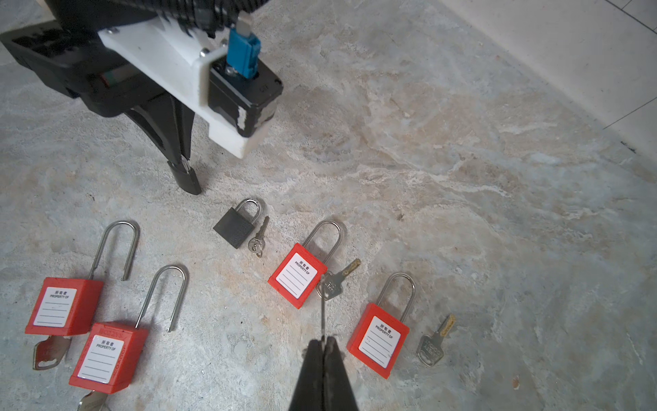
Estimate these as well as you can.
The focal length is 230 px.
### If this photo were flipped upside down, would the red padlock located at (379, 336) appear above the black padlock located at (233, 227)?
yes

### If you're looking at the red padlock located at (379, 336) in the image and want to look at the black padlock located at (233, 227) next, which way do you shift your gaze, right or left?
left

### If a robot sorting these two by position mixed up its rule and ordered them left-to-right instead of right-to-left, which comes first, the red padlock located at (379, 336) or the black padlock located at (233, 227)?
the black padlock

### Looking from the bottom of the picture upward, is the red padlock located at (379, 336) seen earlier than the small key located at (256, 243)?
yes

